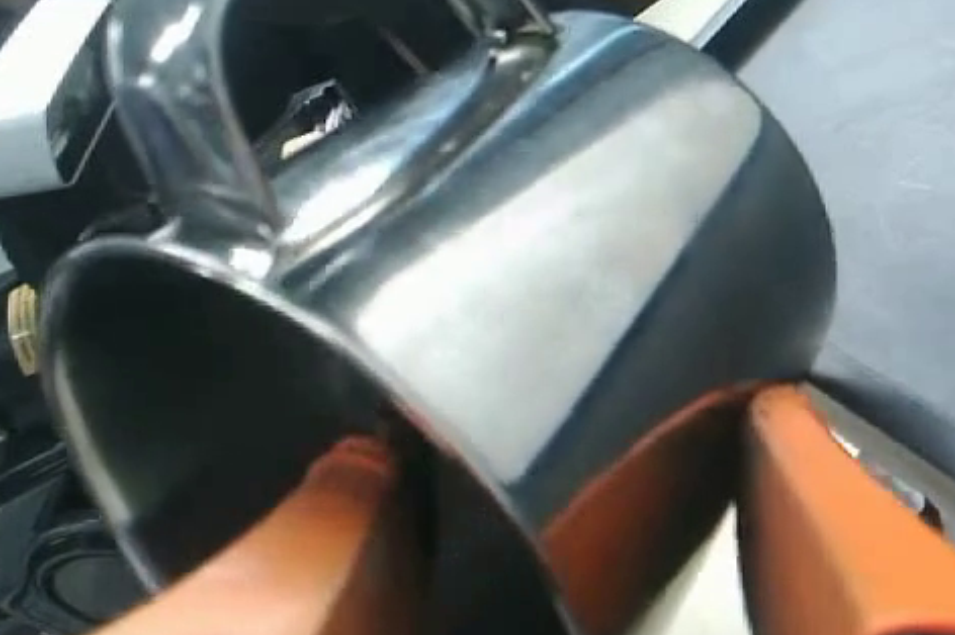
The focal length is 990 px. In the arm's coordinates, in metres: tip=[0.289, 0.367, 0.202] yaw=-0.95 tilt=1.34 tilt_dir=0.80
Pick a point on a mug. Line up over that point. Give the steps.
Mug: pixel (563, 229)
Spot straight below the gripper: (593, 472)
Offset right in the picture: about 0.019 m, ignoring height (the point only appears left of the landing spot because of the viewpoint)
Offset up in the picture: about 0.004 m
Picture right, in the arm's axes = (cos(yaw), sin(yaw)) = (cos(-0.95), sin(-0.95)) = (0.582, -0.813)
Picture up, in the arm's axes = (-sin(yaw), cos(yaw)) = (0.813, 0.582)
Move = offset right * picture right + offset up * picture up = 0.019 * (0.582, -0.813) + 0.004 * (0.813, 0.582) = (0.014, -0.013) m
Target = tip + move = (0.289, 0.367) + (0.014, -0.013) = (0.303, 0.354) m
Distance to move = sqrt(0.014^2 + (-0.013)^2) = 0.019 m
Lined up before the move (within 0.02 m)? 0.019 < 0.02, so yes
